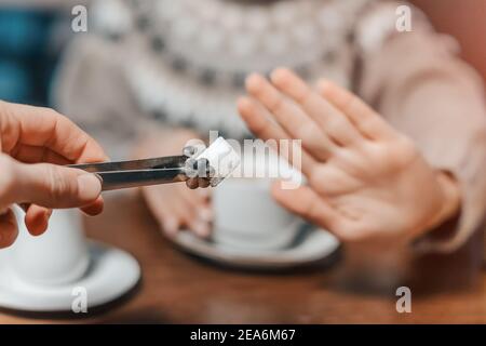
- How wide is the white teacup at x=254, y=208, so I know how far to open the claw? In centimetres, please.
- roughly 7.1 centimeters
- distance from camera to the white teacup at x=254, y=208? In centimetres, please.
- Looks like 74.2 centimeters.
